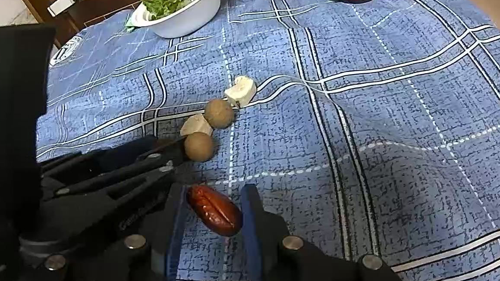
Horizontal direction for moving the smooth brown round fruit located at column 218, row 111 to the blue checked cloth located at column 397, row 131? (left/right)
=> right
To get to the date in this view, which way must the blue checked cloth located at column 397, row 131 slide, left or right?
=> left
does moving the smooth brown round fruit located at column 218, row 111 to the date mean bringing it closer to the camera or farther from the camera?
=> closer
